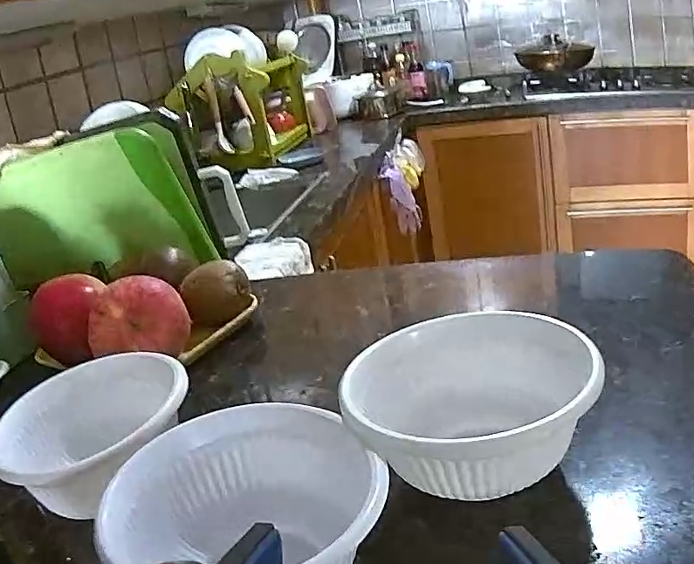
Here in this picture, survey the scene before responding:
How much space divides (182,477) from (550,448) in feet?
0.556

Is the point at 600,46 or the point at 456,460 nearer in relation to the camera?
the point at 456,460

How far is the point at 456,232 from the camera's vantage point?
2489 mm

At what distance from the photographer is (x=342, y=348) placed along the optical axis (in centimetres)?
46.5

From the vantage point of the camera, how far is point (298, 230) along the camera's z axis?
1248 millimetres

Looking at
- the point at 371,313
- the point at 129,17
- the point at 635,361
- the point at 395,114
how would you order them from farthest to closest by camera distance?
the point at 395,114 > the point at 129,17 > the point at 371,313 > the point at 635,361

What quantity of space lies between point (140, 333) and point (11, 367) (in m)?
0.217

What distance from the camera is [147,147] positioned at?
566mm

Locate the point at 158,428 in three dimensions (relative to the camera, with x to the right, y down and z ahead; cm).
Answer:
(-9.6, 7.1, 31.3)

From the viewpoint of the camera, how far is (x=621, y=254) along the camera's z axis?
0.526 meters

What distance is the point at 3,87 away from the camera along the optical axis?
3.924ft

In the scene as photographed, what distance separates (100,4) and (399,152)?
3.558 ft

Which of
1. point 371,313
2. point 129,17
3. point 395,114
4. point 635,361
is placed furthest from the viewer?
point 395,114

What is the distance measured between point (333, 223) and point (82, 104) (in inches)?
27.63

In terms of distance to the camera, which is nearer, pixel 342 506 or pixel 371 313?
pixel 342 506

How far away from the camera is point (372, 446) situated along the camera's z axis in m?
0.268

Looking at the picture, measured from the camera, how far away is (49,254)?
0.674 m

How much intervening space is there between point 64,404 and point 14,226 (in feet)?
1.163

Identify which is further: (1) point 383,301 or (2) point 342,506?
(1) point 383,301

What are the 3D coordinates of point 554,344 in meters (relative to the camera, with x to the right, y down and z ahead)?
(0.104, 0.030, 0.316)

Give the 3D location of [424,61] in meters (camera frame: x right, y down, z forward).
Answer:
(0.327, -0.981, 2.757)

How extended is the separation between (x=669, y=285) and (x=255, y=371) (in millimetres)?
320

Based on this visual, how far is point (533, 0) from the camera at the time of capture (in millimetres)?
2567
